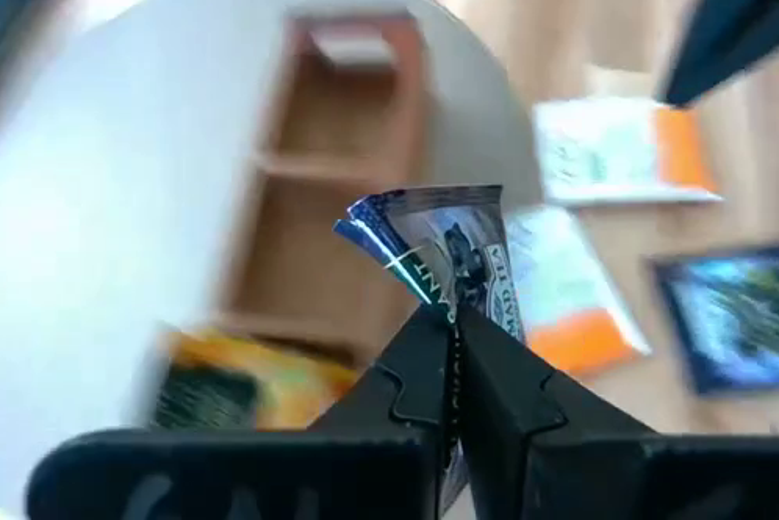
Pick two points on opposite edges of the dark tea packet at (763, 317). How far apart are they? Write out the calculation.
Actual size ≈ 6.4 cm
Endpoints: (753, 248), (773, 386)
Size in the image = √((773 − 753)² + (386 − 248)²) = 139 px
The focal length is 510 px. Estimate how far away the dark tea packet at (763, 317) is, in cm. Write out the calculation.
Distance from the camera = focal length × actual size / size in the image = 510 × 6.4 / 139 = 23.5 cm
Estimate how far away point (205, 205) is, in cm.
29.6
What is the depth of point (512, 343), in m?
0.084
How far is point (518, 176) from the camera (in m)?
0.275
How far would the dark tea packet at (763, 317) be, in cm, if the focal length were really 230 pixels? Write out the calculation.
Distance from the camera = focal length × actual size / size in the image = 230 × 6.4 / 139 = 10.6 cm
